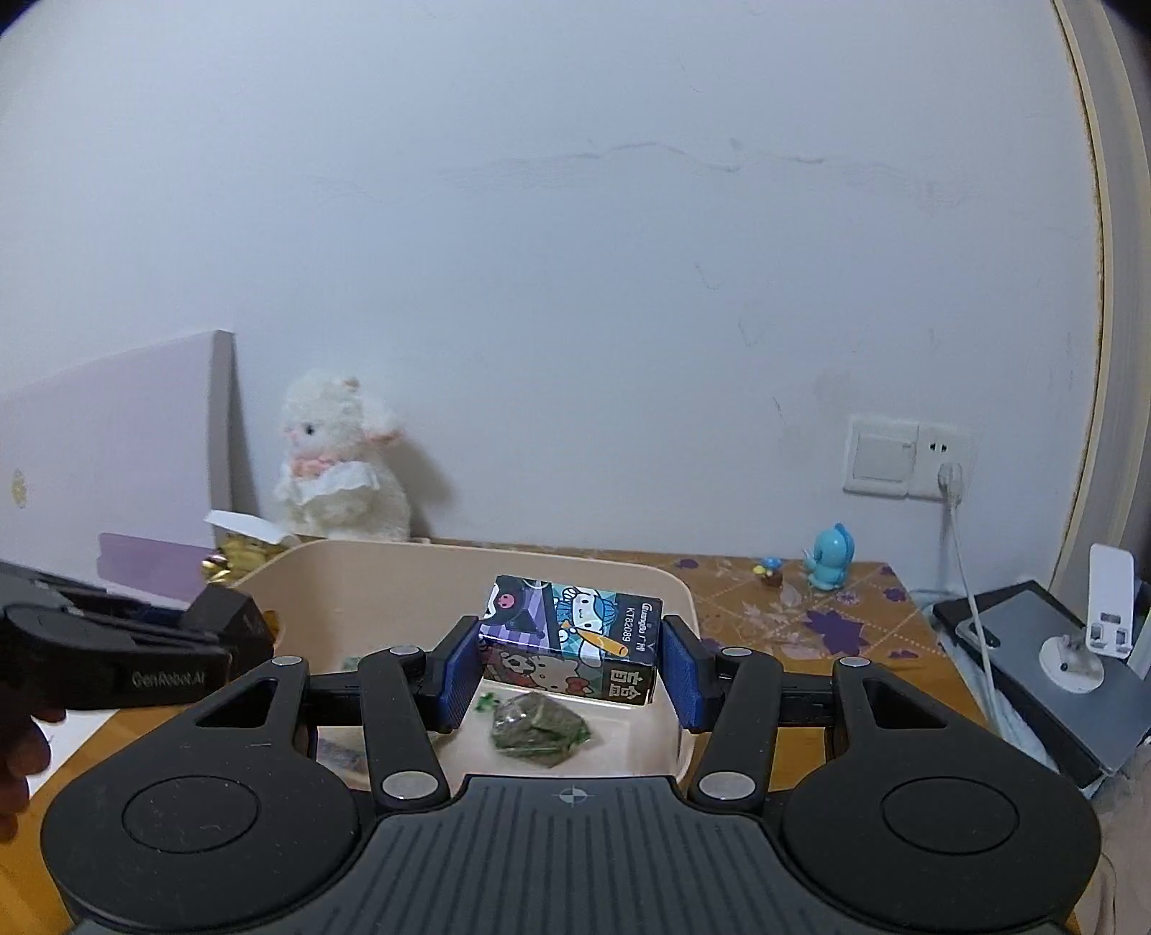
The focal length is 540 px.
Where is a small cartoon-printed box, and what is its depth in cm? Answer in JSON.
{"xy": [553, 637], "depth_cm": 12.8}
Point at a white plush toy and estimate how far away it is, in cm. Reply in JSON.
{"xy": [337, 488], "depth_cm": 52.6}
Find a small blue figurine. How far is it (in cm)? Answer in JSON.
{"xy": [833, 553], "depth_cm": 53.0}
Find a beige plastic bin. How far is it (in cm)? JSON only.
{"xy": [342, 598], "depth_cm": 40.4}
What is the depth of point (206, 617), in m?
0.202
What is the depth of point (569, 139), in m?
0.486
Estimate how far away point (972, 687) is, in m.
0.434
